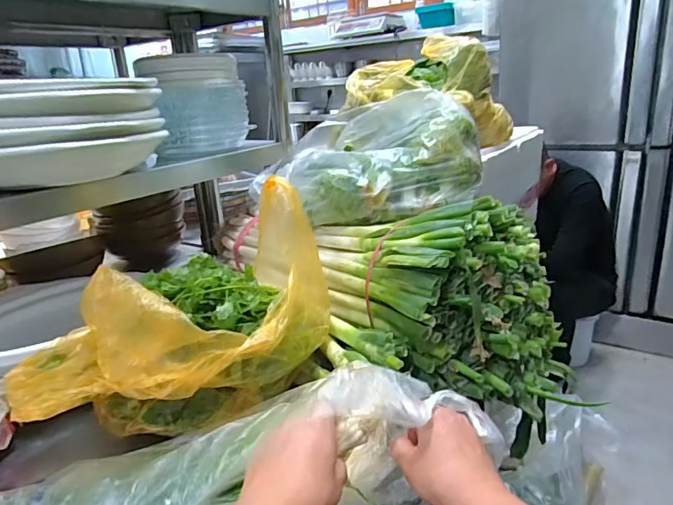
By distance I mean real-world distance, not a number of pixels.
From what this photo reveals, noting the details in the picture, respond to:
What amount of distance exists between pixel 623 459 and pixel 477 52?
1.461 meters

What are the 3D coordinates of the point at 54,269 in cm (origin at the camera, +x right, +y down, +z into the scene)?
(-67.4, 4.2, 115.3)

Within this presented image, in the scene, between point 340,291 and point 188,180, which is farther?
point 188,180

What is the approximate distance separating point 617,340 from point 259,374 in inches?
90.88

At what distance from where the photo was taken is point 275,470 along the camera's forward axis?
340 millimetres

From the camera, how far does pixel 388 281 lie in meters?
0.668

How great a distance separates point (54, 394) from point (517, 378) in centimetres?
58.1

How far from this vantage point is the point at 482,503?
36.1cm

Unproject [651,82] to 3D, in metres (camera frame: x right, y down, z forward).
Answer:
(1.249, -0.674, 1.914)

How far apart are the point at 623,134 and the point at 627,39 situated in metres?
0.376

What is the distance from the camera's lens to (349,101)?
3.416ft

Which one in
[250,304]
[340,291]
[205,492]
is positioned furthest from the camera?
[340,291]

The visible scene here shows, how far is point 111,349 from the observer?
53.4cm

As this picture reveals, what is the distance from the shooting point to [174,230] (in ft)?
4.452

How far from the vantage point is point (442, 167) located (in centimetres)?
78.7

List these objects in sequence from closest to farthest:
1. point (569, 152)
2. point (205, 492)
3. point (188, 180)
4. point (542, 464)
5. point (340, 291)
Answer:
point (205, 492)
point (340, 291)
point (188, 180)
point (542, 464)
point (569, 152)

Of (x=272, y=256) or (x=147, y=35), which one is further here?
(x=147, y=35)

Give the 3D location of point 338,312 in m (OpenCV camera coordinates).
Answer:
(0.003, 0.096, 0.775)

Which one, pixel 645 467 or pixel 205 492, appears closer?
pixel 205 492

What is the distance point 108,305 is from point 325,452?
0.308 m

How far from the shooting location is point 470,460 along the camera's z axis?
15.28 inches

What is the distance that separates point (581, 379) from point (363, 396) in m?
2.143

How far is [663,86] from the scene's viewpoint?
187.5cm
